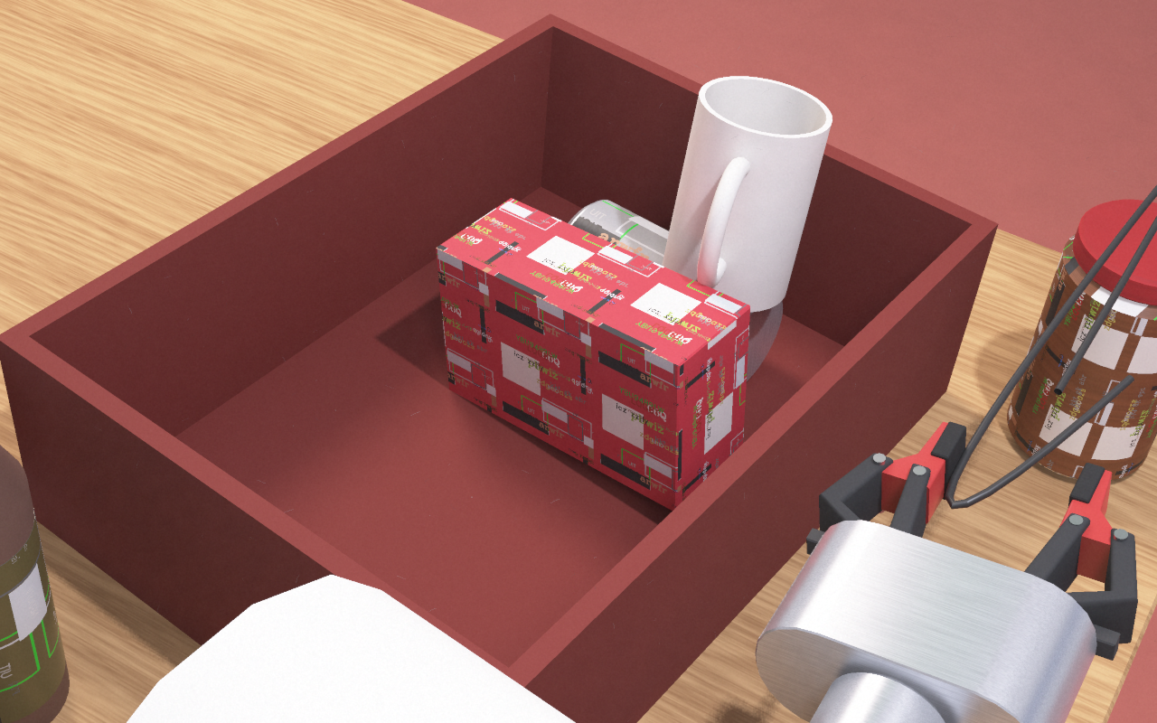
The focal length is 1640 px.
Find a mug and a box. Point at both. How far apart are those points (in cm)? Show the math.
Mug: at (747, 187), depth: about 80.9 cm
Box: at (595, 350), depth: about 79.8 cm
Gap across the image: about 11.0 cm
Depth gap = 80.9 - 79.8 = 1.1 cm
Straight-line distance = sqrt(gap across the image^2 + depth gap^2) = sqrt(11.0^2 + 1.1^2) = 11.1 cm
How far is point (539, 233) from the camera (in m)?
0.849
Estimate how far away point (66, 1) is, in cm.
117.7
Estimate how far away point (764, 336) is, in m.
0.908
